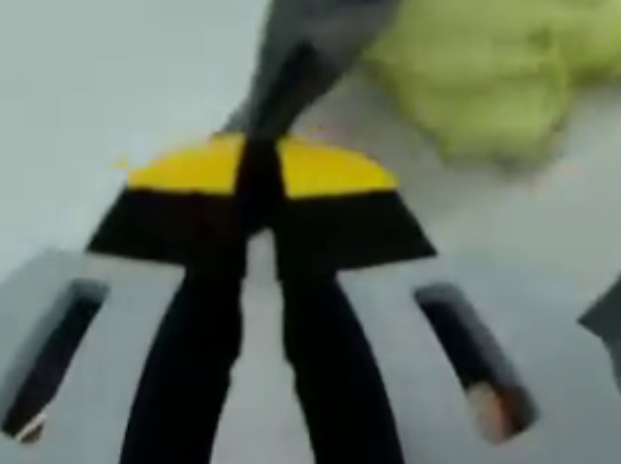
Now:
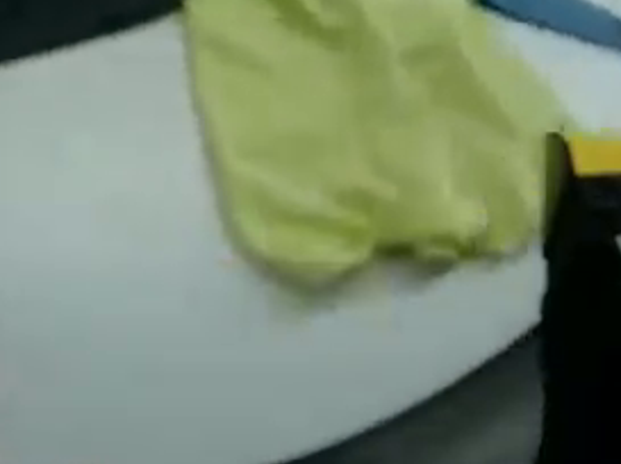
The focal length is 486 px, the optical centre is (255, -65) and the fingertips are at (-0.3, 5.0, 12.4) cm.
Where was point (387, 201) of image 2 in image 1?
[564, 25]
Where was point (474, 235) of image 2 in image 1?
out of view
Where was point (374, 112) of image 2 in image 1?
out of view
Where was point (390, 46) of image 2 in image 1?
out of view
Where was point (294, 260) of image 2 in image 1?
[497, 135]
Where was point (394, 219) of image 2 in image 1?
[577, 42]
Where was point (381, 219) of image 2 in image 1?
[563, 48]
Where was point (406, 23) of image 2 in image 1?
out of view
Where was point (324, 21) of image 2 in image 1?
out of view
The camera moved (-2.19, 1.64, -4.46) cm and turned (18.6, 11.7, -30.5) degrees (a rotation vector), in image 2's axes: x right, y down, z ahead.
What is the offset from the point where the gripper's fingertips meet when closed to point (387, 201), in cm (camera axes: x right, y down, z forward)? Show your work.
In image 1: (564, 25)
Lens distortion: significant, but it mostly cancels in the depth
Without the rotation = (564, 25) rotated by (-18.6, -11.7, 30.5) degrees = (347, 319)
Disparity in y = 319 - 201 = 118 px
Pixels from centre = 319 - (-65) = 384 px
Depth = (focal length · move down - pixels from centre · move ahead) / disparity = (486 · 1.64 - 384 · (-4.46)) / 118 = (797.04 - (-1712.64)) / 118 = 2509.68 / 118 = 21.3 cm
Right of the camera ≈ 6.7 cm
Down from the camera ≈ 13.5 cm
Offset = (right, down, depth) - fingertips = (6.7, 13.5, 21.3) - (-0.3, 5.0, 12.4) = (7.0, 8.5, 8.9) cm
Between the fingers? no
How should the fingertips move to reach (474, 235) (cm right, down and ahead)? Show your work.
In image 1: out of view, so can't triangulate
Depth by eye ≈ 20.9 cm
Right of the camera ≈ 12.0 cm
Down from the camera ≈ 16.5 cm
Offset = (right, down, depth) - fingertips = (12.0, 16.5, 20.9) - (-0.3, 5.0, 12.4) = (12.3, 11.5, 8.5) cm
Between the fingers? no
